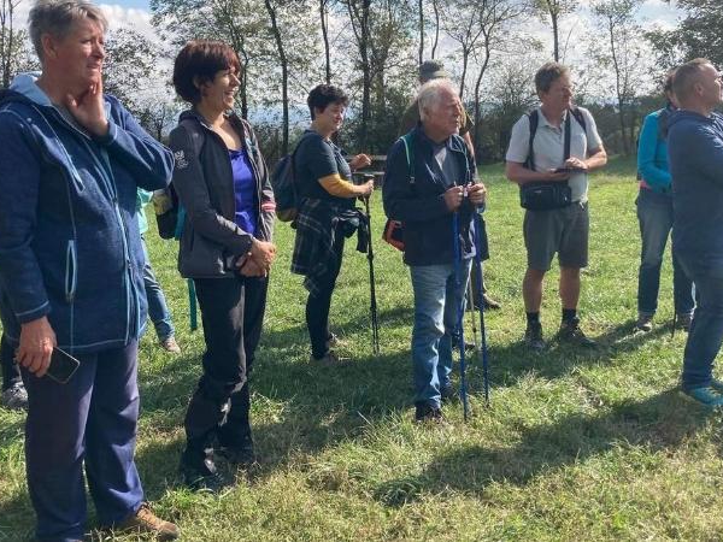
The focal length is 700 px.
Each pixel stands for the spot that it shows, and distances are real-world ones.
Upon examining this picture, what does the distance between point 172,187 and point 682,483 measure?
2.85m

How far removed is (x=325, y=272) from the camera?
202 inches

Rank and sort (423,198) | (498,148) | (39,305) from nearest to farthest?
(39,305) < (423,198) < (498,148)

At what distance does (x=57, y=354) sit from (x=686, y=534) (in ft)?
8.66

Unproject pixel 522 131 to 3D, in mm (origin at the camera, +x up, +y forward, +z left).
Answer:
(1044, 5262, -1207)

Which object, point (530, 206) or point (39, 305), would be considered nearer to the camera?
point (39, 305)

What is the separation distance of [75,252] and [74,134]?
44 centimetres

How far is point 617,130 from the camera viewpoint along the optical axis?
1497 inches

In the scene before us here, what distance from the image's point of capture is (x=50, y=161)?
8.08ft

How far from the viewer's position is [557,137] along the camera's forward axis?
5227mm

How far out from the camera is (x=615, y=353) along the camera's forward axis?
5265 mm

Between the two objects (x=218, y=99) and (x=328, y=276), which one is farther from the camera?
(x=328, y=276)

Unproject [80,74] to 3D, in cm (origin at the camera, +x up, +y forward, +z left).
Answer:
(70, 250, 100)

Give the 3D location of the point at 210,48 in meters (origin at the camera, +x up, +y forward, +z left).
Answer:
(1.04, 3.28, 0.71)

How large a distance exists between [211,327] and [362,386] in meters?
1.67

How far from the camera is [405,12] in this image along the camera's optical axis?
114 ft

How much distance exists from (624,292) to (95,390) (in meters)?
5.72

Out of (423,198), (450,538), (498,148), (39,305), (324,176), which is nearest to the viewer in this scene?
(39,305)

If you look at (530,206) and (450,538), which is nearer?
(450,538)

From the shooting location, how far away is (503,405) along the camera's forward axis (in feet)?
14.1

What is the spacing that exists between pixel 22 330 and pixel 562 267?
13.5 ft

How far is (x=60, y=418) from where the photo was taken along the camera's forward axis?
8.81 feet

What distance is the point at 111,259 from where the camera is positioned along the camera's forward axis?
8.71ft
